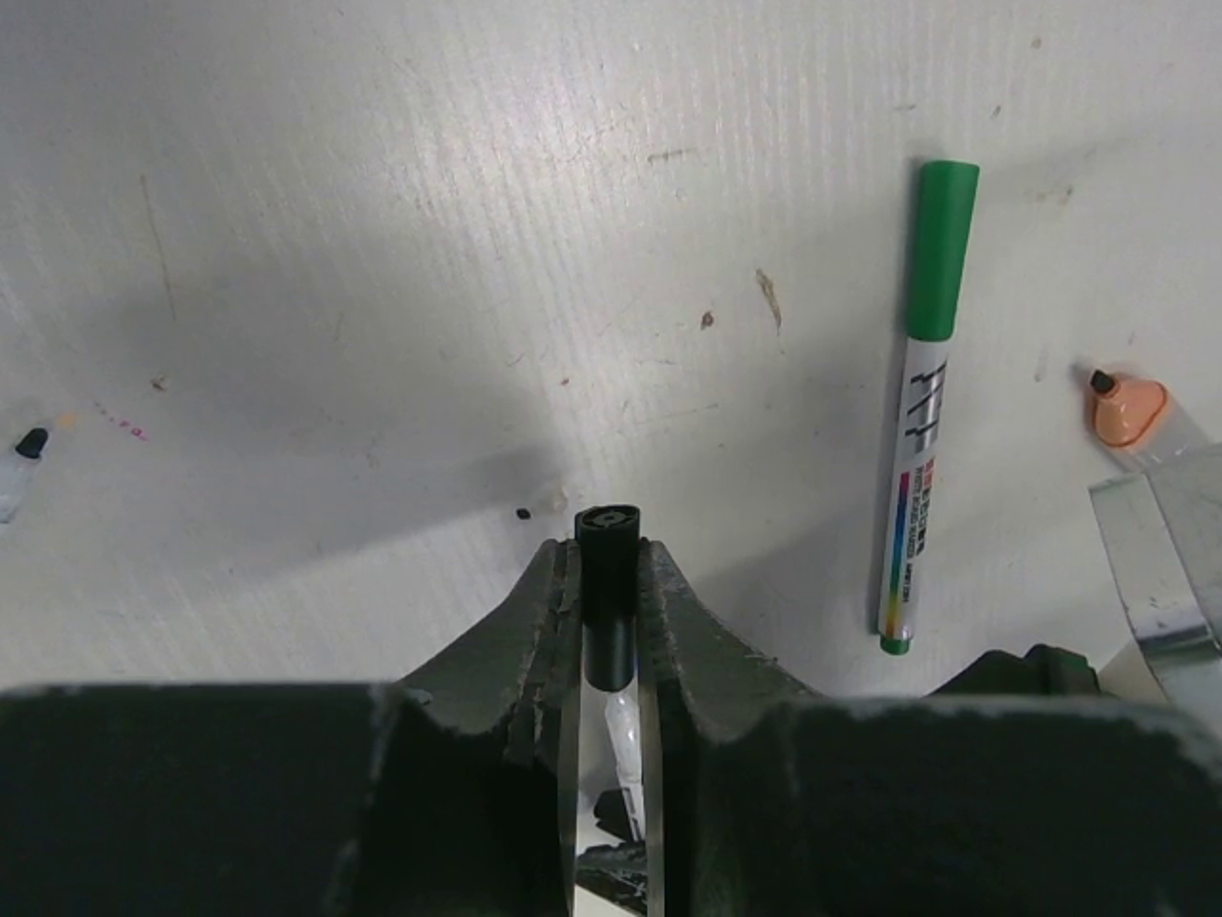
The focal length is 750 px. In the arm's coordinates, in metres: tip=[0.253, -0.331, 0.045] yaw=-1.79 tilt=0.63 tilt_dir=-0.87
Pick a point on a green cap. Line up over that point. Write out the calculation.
Green cap: pixel (942, 253)
Spot straight below the gripper: (564, 502)
Gap right in the image ≈ 0.089 m
Gap up in the image ≈ 0.054 m
Image right, in the arm's axes = (cos(yaw), sin(yaw)) = (cos(-1.79), sin(-1.79)) = (-0.217, -0.976)
Image up, in the arm's axes = (-sin(yaw), cos(yaw)) = (0.976, -0.217)
Move = gap right × image right + gap up × image up = 0.089 × (-0.217, -0.976) + 0.054 × (0.976, -0.217) = (0.033, -0.099) m
Target = tip + move = (0.253, -0.331) + (0.033, -0.099) = (0.286, -0.430) m
Distance to move = √(0.033² + (-0.099)²) = 0.104 m
Already lined up (within 0.02 m)? 0.104 ≥ 0.02, so no
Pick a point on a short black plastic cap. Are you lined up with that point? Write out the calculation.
Short black plastic cap: pixel (606, 526)
Spot straight below the gripper: (564, 502)
Gap right in the image ≈ -0.006 m, ignoring height (the point only appears right of the landing spot because of the viewpoint)
Gap up in the image ≈ 0.013 m, ignoring height (the point only appears below the landing spot because of the viewpoint)
Image right, in the arm's axes = (cos(yaw), sin(yaw)) = (cos(-1.79), sin(-1.79)) = (-0.217, -0.976)
Image up, in the arm's axes = (-sin(yaw), cos(yaw)) = (0.976, -0.217)
Move = gap right × image right + gap up × image up = -0.006 × (-0.217, -0.976) + 0.013 × (0.976, -0.217) = (0.014, 0.003) m
Target = tip + move = (0.253, -0.331) + (0.014, 0.003) = (0.267, -0.328) m
Distance to move = √(0.014² + 0.003²) = 0.014 m
Lined up (within 0.02 m)? 0.014 < 0.02, so yes
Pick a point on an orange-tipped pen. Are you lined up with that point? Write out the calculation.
Orange-tipped pen: pixel (1125, 411)
Spot straight below the gripper: (564, 502)
Gap right in the image ≈ 0.169 m
Gap up in the image ≈ 0.006 m
Image right, in the arm's axes = (cos(yaw), sin(yaw)) = (cos(-1.79), sin(-1.79)) = (-0.217, -0.976)
Image up, in the arm's axes = (-sin(yaw), cos(yaw)) = (0.976, -0.217)
Move = gap right × image right + gap up × image up = 0.169 × (-0.217, -0.976) + 0.006 × (0.976, -0.217) = (-0.031, -0.166) m
Target = tip + move = (0.253, -0.331) + (-0.031, -0.166) = (0.222, -0.497) m
Distance to move = √((-0.031)² + (-0.166)²) = 0.169 m
Lined up (within 0.02 m)? 0.169 ≥ 0.02, so no
